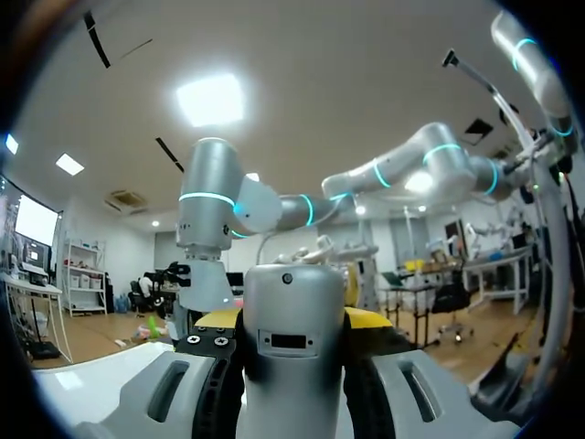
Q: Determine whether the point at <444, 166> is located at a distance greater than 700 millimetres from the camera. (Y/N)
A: N
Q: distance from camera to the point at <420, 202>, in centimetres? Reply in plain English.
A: The depth of the point at <420, 202> is 430.3 centimetres.
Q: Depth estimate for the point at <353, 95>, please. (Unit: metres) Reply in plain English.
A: In this image, the depth of the point at <353, 95> is roughly 1.668 metres.
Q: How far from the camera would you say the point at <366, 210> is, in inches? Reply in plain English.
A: The depth of the point at <366, 210> is 184.6 inches.
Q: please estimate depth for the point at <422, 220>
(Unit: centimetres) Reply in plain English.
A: The camera sees the point at <422, 220> at a depth of 438.9 centimetres.
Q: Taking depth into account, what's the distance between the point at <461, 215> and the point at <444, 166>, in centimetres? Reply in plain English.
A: The direct distance between the point at <461, 215> and the point at <444, 166> works out to 534.6 centimetres.
